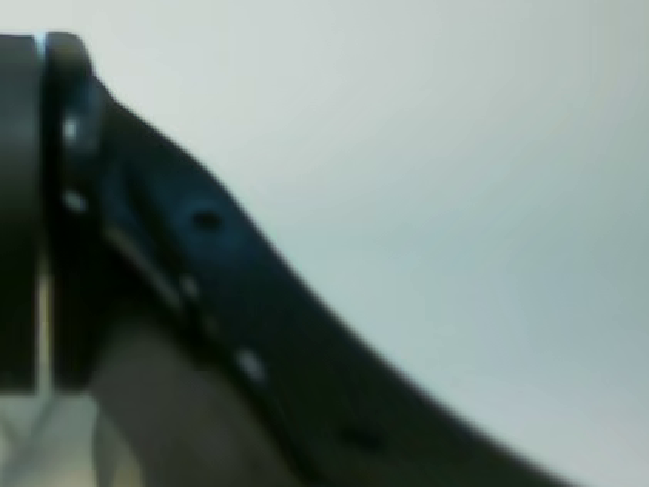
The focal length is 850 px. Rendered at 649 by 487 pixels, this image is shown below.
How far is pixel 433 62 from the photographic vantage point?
38.1 centimetres

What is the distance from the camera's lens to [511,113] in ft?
1.198

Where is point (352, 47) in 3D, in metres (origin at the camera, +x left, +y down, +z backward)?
(-0.011, -0.088, -0.391)

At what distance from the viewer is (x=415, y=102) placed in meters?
0.372

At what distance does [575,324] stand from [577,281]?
16mm

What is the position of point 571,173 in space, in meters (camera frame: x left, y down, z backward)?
(-0.087, -0.028, -0.350)

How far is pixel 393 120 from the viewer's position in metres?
0.368

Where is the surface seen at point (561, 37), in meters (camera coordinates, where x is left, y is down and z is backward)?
(-0.093, -0.086, -0.380)

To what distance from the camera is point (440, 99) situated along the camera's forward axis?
371 mm

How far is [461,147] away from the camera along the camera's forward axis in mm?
359

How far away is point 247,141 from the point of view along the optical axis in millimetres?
372

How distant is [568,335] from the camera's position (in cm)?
32.0

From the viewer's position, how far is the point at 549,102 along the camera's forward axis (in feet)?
1.200
